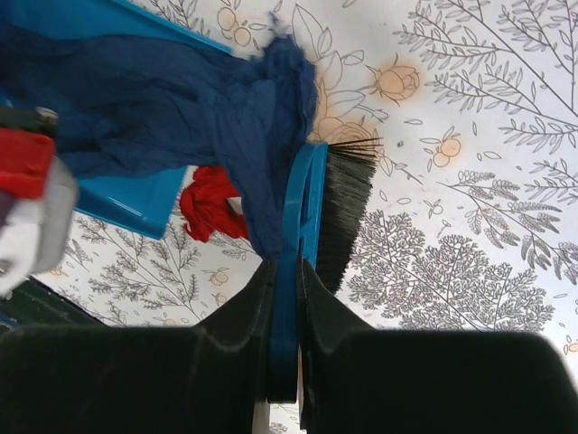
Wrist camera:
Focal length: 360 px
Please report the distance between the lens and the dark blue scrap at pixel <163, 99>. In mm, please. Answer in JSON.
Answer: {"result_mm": 183}
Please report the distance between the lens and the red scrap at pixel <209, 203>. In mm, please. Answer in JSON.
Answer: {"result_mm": 214}
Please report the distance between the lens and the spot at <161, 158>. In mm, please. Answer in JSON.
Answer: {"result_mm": 196}
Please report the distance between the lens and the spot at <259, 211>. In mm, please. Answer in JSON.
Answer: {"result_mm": 191}
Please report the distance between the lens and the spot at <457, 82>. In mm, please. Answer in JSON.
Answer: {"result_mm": 169}
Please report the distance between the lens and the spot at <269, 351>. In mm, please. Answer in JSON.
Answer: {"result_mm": 92}
